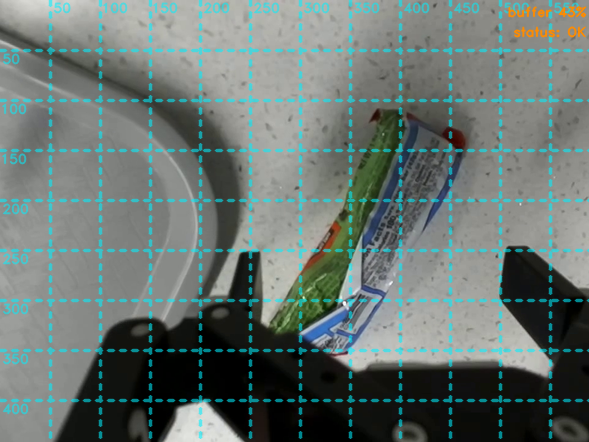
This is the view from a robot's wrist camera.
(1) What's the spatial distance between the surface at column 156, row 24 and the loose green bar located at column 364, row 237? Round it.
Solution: approx. 12 centimeters
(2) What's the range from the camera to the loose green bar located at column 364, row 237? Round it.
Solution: approx. 18 centimeters
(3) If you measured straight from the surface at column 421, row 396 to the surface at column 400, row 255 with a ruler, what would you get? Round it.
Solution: approx. 11 centimeters
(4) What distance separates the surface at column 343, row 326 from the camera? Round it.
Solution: approx. 21 centimeters
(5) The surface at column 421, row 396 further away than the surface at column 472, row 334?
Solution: no
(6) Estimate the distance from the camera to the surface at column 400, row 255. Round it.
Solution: approx. 20 centimeters
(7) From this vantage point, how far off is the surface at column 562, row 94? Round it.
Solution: approx. 21 centimeters
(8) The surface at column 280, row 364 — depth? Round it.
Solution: approx. 9 centimeters
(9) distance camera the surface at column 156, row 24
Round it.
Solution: approx. 17 centimeters
